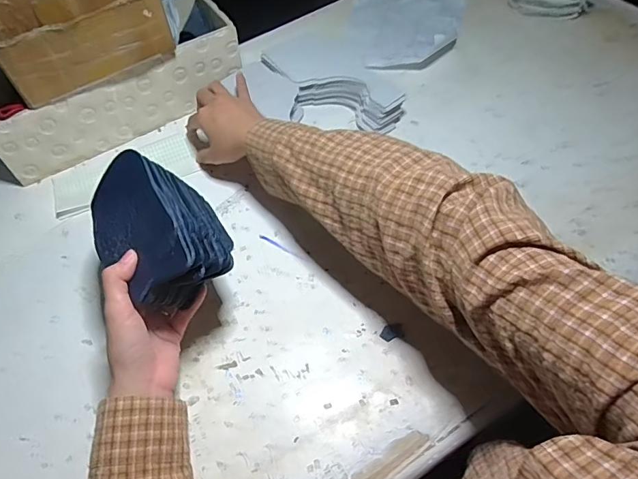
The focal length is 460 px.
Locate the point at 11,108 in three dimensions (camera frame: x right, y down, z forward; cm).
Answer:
(-34.8, -14.6, 50.5)

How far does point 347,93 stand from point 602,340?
1.545ft

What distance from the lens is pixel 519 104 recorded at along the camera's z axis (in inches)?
24.28

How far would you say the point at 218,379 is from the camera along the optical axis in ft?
1.333

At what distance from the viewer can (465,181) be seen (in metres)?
0.333

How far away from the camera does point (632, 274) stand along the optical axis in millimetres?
464

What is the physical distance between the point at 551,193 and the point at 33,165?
0.613 m

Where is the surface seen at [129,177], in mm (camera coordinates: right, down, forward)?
(-160, -51, 378)

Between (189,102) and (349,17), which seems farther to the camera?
(349,17)

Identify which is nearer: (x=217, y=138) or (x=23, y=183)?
(x=217, y=138)

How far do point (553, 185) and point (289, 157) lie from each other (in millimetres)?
316

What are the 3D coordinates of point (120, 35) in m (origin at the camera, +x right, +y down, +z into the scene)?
(-0.220, -0.222, 0.506)

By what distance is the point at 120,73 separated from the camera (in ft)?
1.766

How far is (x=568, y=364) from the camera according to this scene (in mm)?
238

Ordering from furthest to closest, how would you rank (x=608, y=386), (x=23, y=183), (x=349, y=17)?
(x=349, y=17) → (x=23, y=183) → (x=608, y=386)

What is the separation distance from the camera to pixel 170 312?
0.392 metres

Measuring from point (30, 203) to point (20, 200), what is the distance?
1.5cm

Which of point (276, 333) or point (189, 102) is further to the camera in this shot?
point (189, 102)

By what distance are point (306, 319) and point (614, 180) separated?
37.9 centimetres

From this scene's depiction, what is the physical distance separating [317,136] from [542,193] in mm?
281

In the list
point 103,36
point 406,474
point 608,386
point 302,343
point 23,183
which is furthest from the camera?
point 23,183

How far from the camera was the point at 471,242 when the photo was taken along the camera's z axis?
0.977 feet

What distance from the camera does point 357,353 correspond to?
1.383 ft
